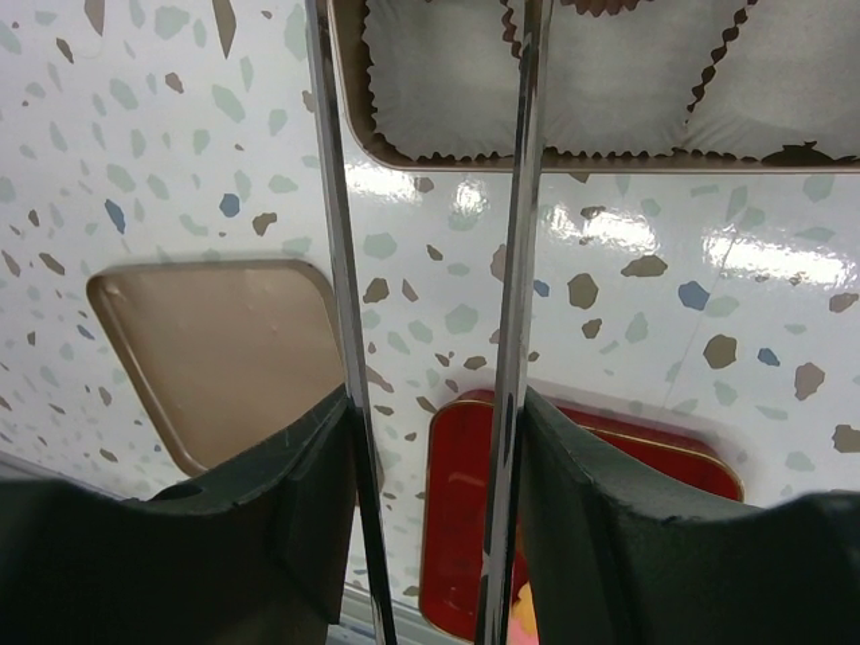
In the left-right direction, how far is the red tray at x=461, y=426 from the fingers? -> 0.5 inches right, approximately.
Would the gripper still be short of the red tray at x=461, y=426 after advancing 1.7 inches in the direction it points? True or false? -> true
